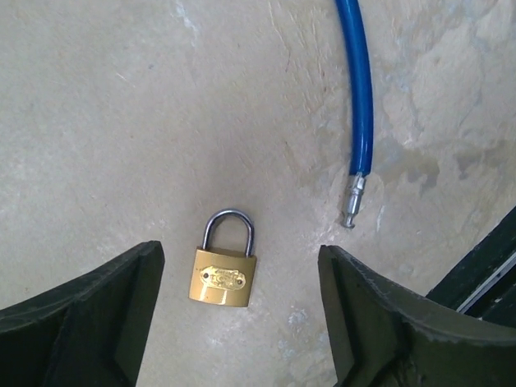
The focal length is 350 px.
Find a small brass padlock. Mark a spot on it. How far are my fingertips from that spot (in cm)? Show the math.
Where the fingertips would meet: at (239, 250), depth: about 14.8 cm
Small brass padlock: at (225, 267), depth: about 20.8 cm
Forward = object depth - fingertip depth = 20.8 - 14.8 = 6.0 cm
Right of the fingertips: about -1.1 cm
Down from the fingertips: about 2.0 cm
Straight-line distance = sqrt(forward^2 + right^2 + down^2) = sqrt(6.0^2 + (-1.1)^2 + 2.0^2) = 6.4 cm
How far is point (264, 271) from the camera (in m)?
0.222
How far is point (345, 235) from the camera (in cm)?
22.5
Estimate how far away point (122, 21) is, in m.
0.200
